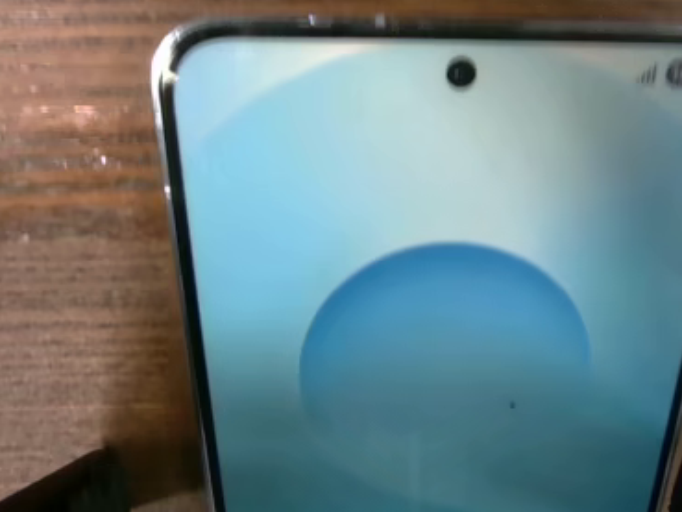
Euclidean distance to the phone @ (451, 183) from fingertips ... 0.05 m
